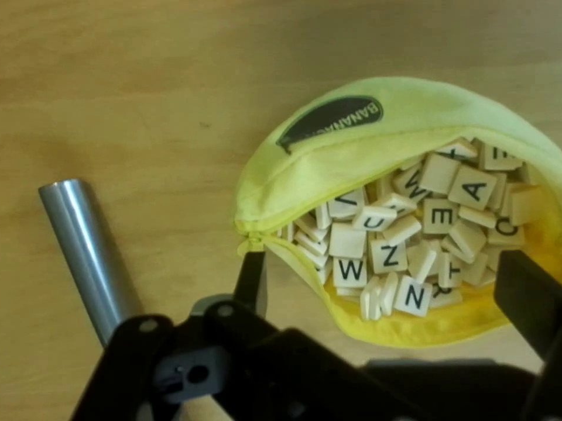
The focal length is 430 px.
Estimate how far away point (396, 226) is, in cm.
22.5
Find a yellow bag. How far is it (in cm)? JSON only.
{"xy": [385, 118], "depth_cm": 19.4}
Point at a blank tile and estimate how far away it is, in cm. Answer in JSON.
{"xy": [346, 238], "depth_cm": 23.1}
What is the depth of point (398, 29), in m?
0.216
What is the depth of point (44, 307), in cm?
26.7
